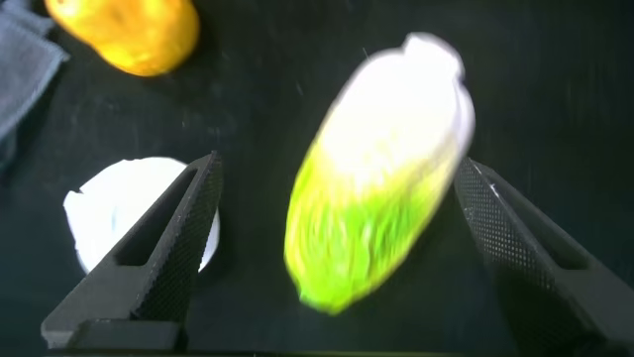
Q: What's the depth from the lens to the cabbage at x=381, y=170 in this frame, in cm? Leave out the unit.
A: 17.7
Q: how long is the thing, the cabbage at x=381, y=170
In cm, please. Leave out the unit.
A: 17.3
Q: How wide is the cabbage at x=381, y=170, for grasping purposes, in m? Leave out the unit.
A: 0.086
